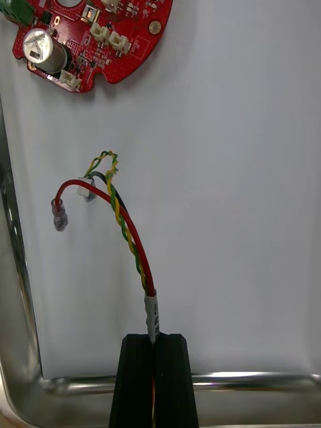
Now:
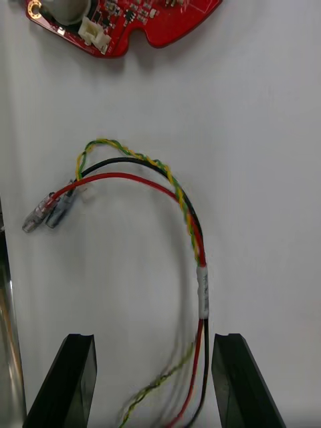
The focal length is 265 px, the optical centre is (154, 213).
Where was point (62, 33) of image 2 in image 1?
[50, 78]
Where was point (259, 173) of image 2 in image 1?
[200, 166]
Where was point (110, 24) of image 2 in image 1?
[80, 71]
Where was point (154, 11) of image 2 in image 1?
[108, 60]
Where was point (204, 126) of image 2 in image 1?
[156, 134]
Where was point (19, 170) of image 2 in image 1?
[27, 173]
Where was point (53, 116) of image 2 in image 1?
[49, 134]
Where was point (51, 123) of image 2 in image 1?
[48, 139]
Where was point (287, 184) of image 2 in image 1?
[223, 173]
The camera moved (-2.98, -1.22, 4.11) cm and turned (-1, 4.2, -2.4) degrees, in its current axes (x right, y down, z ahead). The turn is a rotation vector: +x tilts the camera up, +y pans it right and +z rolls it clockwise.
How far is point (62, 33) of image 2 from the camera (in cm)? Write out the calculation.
In image 1: (50, 78)
Lens distortion: too large to triangulate
Depth ~ 9.5 cm
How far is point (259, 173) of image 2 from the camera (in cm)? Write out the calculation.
In image 1: (200, 166)
Lens distortion: small
Corrected for the turn = (200, 166) rotated by (1, -4.2, 2.4) degrees = (182, 163)
Shift in x = 182 - 259 = -77 px
Pixels from centre = 182 - 154 = 28 px
Depth = (focal length * move right - pixels from centre * move ahead) / shift = (265 * (-2.98) - 28 * 4.11) / (-77) = (-789.7 - 115.08) / (-77) = -904.78 / (-77) = 11.8 cm
